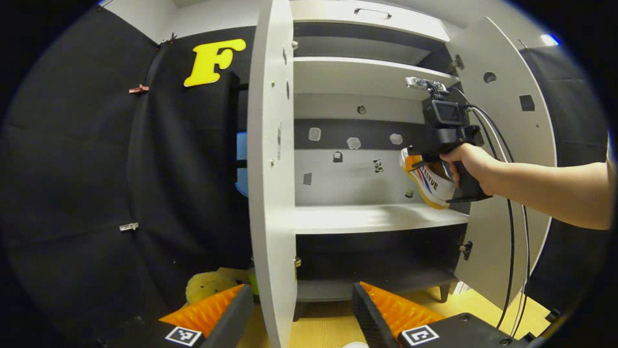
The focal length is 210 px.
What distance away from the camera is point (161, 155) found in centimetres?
74.4

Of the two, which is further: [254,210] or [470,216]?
[470,216]

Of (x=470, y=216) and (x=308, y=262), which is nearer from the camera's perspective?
(x=470, y=216)

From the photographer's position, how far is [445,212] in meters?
0.485

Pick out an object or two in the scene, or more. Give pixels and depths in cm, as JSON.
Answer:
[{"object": "shoe cabinet", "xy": [366, 216], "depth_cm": 49.5}]

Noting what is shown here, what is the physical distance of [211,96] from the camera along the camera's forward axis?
2.545 ft

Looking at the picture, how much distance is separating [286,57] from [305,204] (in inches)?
20.80

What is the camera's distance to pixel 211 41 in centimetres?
78.6

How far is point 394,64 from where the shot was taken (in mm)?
456

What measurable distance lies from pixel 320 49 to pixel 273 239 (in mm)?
713

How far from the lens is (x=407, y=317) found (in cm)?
7.9

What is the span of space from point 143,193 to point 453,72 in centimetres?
127.5

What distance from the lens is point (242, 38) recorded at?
796 millimetres

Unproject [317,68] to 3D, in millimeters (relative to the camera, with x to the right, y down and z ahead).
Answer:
(25, -327, 498)

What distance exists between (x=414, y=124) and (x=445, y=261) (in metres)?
0.552

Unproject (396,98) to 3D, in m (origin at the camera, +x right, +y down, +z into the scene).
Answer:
(0.333, -0.332, 0.694)

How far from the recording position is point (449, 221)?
1.343 feet

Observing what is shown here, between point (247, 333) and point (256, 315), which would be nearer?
point (247, 333)
